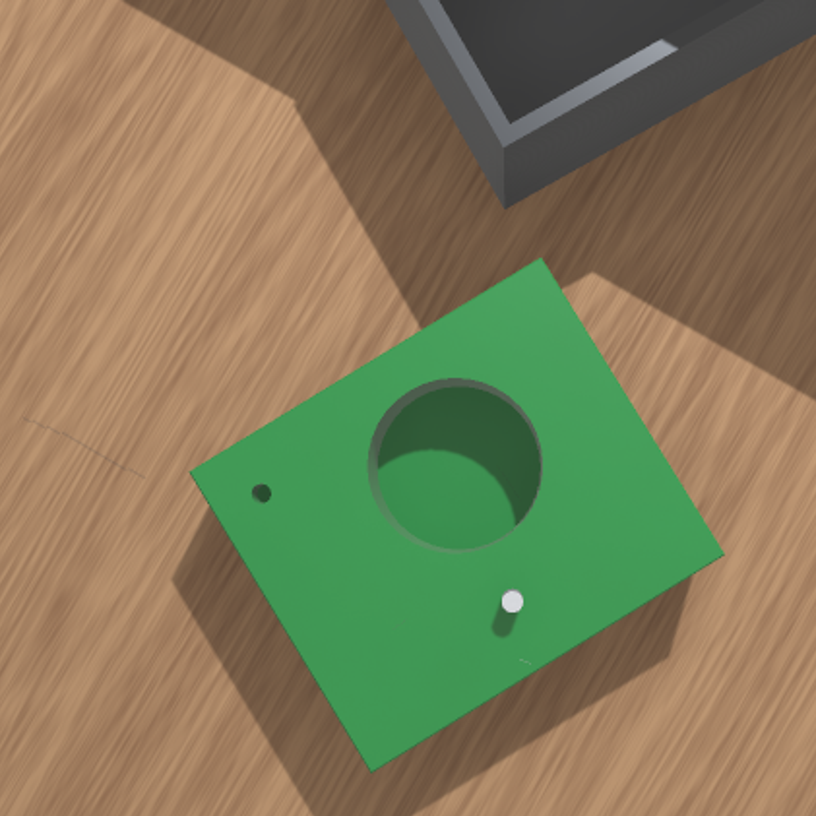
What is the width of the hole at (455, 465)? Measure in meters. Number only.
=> 0.048
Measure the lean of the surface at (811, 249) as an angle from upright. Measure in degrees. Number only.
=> 90
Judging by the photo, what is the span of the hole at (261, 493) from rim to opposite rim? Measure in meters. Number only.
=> 0.005
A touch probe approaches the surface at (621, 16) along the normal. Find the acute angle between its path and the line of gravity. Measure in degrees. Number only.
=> 0
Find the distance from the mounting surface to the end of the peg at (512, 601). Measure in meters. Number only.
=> 0.008
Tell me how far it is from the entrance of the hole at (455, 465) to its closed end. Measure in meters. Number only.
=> 0.022
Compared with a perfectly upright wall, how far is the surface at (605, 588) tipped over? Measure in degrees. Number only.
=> 90
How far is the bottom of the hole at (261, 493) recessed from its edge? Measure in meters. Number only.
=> 0.007
